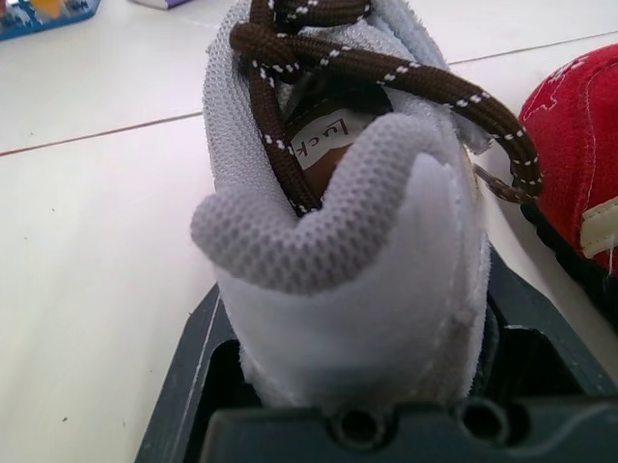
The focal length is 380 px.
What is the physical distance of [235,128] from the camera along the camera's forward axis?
0.067m

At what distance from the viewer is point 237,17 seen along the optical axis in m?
0.076

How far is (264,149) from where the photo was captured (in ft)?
0.222

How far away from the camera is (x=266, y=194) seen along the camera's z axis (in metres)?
0.063

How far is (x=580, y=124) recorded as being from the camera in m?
0.099

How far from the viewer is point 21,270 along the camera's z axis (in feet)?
0.437

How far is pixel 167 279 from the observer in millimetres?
122

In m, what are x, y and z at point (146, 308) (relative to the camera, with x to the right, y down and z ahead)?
(-0.051, 0.024, 0.116)

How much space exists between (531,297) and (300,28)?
0.068 metres

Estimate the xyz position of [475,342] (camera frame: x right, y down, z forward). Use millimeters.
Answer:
(28, 19, 63)

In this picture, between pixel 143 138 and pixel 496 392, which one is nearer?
pixel 496 392

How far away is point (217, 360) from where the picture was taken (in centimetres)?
6.6

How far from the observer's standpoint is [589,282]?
0.097m

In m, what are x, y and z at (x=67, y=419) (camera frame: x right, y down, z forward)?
(-0.063, 0.049, 0.097)

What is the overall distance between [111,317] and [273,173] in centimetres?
8.2

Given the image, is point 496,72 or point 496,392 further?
point 496,72

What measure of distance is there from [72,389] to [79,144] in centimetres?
13.2

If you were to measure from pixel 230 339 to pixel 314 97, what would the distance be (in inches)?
2.05

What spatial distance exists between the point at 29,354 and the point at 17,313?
0.060 ft

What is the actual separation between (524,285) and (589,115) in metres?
0.058

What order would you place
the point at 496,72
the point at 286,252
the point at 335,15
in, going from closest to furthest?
the point at 286,252 → the point at 335,15 → the point at 496,72

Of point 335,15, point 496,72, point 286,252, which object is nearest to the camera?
point 286,252

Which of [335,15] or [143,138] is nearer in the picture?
[335,15]
